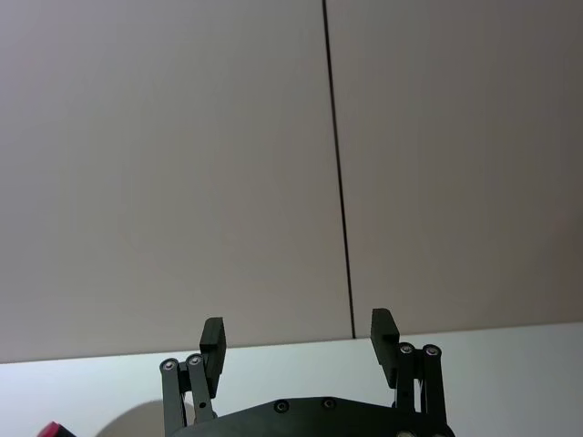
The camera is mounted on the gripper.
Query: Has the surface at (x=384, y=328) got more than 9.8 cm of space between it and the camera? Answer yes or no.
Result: yes
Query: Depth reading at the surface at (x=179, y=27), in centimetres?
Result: ~38.7 cm
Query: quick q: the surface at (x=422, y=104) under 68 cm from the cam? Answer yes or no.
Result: yes
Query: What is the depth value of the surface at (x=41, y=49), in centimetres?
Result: ~40.5 cm
